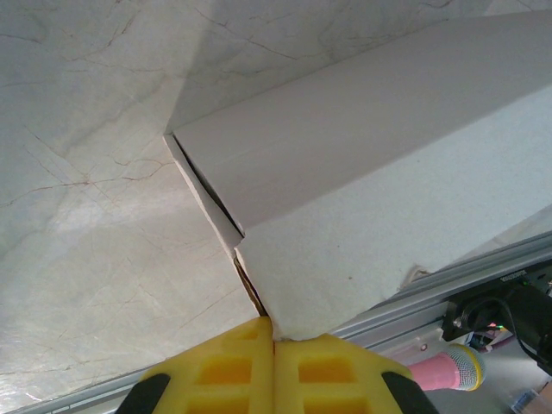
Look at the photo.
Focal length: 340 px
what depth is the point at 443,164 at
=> 8.6 centimeters.
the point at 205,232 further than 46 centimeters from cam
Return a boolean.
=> False
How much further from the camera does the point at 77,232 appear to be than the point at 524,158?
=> 9.7 centimeters.
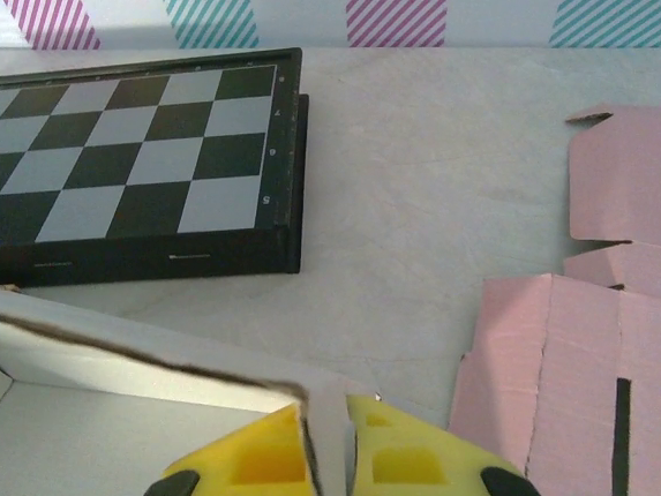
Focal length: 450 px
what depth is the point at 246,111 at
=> 29.8 centimeters.
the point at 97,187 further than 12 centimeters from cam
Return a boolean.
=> True
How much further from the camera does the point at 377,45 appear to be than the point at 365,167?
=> 10.7 centimeters.
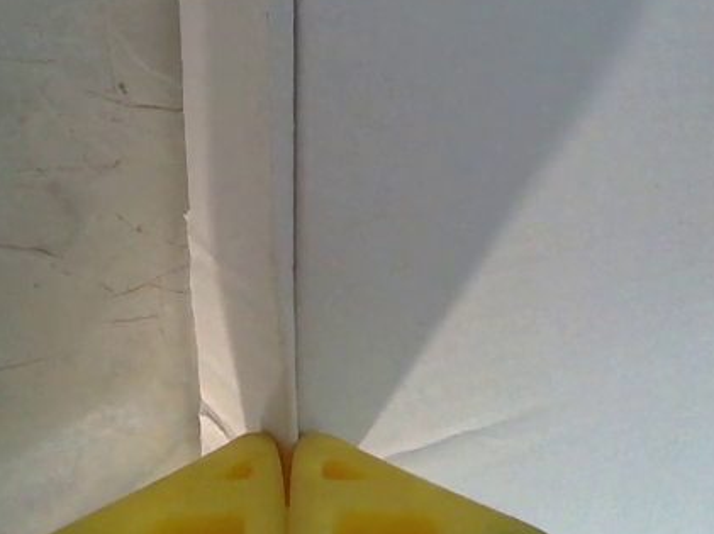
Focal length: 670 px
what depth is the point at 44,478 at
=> 10.0 centimeters.
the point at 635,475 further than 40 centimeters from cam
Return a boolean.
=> False
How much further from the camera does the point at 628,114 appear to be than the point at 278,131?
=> 3.6 centimeters.
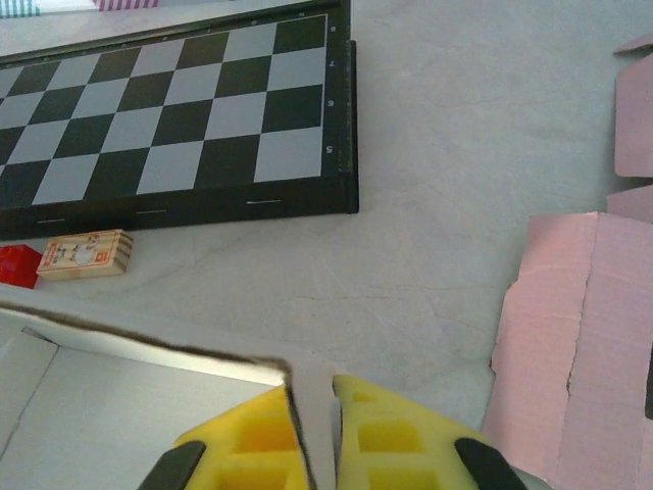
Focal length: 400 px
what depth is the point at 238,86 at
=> 28.6 centimeters.
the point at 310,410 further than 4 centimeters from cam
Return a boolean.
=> True
